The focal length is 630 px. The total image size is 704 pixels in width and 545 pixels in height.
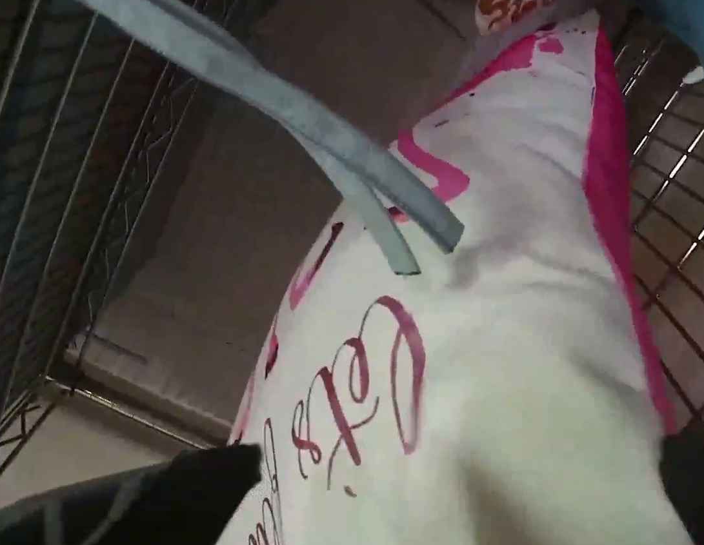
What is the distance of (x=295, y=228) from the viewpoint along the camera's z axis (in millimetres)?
804

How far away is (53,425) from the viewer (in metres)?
0.869

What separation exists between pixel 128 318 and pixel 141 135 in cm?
34.5

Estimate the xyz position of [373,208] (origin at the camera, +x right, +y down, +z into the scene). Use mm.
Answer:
(5, -18, 174)

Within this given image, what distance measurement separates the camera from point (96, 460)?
2.909 ft

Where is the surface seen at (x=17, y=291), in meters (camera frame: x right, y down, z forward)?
(-0.260, 0.014, 0.496)

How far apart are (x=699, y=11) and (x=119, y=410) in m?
0.700

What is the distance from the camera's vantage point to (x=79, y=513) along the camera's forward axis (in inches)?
3.28

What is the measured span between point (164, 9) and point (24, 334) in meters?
0.488

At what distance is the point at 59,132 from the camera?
0.428m

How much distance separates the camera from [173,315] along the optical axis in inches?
33.98

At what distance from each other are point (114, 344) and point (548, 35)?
71.4cm

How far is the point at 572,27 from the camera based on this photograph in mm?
395

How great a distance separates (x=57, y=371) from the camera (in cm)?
73.1

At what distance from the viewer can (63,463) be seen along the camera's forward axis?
893mm

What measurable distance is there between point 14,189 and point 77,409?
0.537 metres

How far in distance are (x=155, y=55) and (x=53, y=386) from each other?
40.0 centimetres

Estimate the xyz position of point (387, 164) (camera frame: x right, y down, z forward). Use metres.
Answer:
(0.008, -0.029, 0.166)
